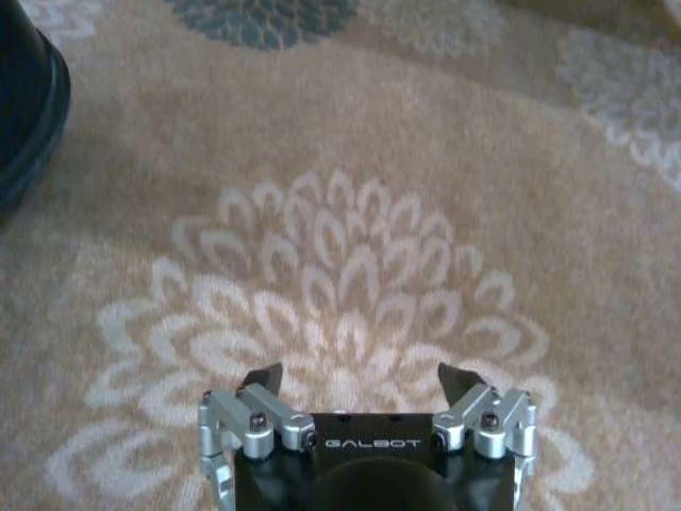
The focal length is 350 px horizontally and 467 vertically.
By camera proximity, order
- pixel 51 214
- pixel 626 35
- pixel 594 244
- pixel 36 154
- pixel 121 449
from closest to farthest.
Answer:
pixel 121 449, pixel 36 154, pixel 51 214, pixel 594 244, pixel 626 35

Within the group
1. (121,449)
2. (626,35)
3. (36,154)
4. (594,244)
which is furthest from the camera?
(626,35)

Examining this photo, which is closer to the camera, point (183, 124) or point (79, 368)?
point (79, 368)

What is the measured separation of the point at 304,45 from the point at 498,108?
324 millimetres

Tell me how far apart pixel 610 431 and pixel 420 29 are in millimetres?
558

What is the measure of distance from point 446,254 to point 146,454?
0.324 m

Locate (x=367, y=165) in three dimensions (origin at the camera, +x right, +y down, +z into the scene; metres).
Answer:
(0.031, -0.095, 0.451)

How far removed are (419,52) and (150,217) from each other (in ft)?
1.563

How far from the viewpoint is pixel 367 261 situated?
0.380 metres

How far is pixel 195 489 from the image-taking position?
0.260m

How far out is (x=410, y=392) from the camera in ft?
1.039

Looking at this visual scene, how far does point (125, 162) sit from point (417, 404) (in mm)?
385

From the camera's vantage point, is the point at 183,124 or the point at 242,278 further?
the point at 183,124

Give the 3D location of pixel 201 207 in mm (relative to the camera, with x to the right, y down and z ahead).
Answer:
(-159, -47, 387)

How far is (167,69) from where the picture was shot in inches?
19.55

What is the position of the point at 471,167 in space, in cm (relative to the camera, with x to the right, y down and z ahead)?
(17.6, -9.8, 47.5)

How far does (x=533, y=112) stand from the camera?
56.0cm

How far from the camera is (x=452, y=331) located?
1.154ft

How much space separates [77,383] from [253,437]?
0.250 m

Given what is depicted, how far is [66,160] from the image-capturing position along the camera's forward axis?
395 mm

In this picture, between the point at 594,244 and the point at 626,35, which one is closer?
the point at 594,244

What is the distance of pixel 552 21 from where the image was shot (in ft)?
2.385

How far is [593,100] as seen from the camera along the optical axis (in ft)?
1.964
